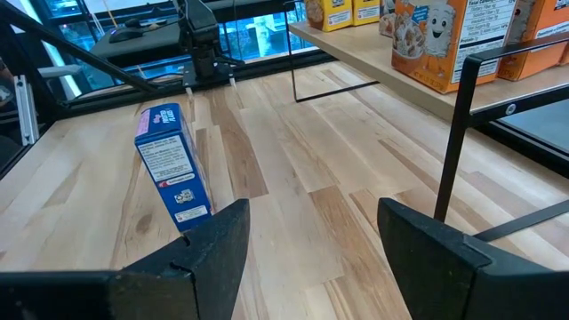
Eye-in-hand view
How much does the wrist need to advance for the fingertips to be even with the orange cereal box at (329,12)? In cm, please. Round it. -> approx. 34cm
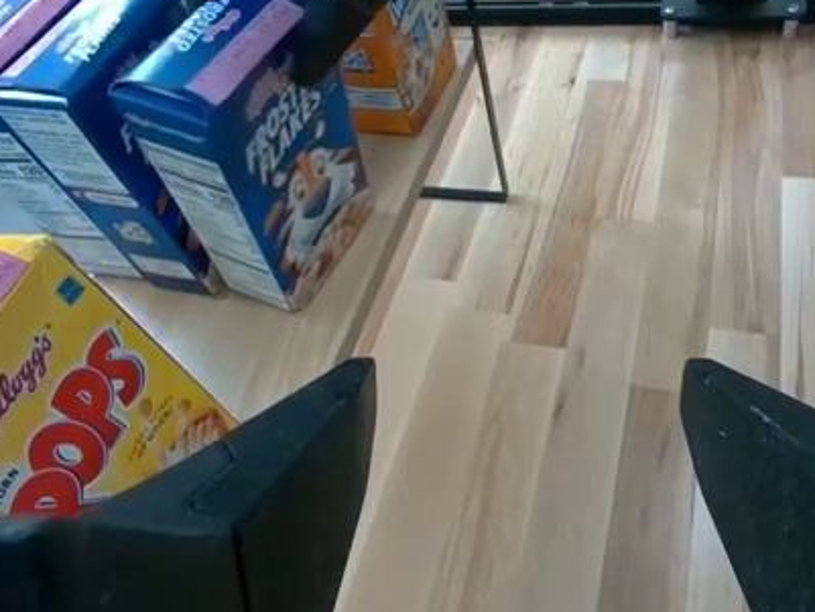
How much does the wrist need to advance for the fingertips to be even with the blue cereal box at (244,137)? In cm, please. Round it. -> approx. 15cm
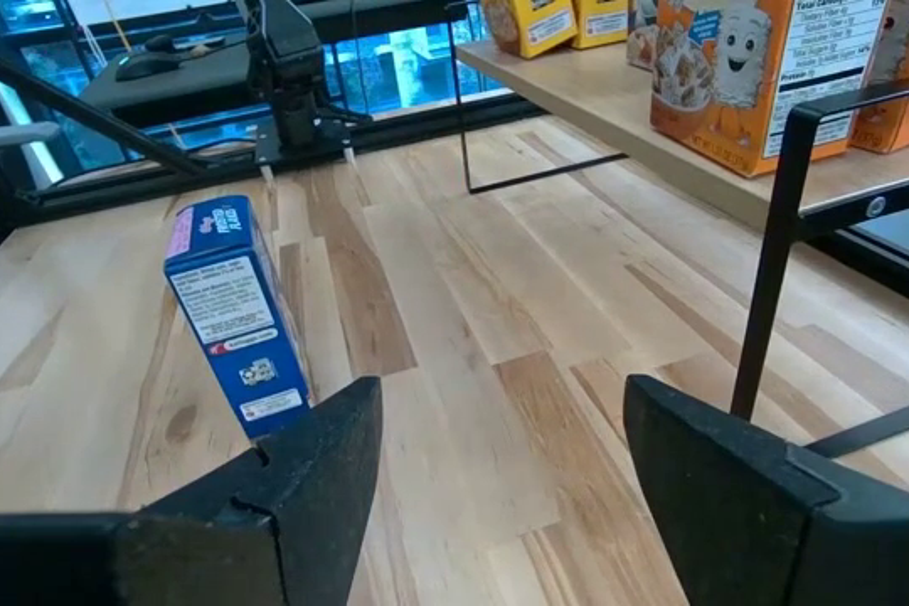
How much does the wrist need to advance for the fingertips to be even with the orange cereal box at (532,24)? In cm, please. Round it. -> approx. 34cm
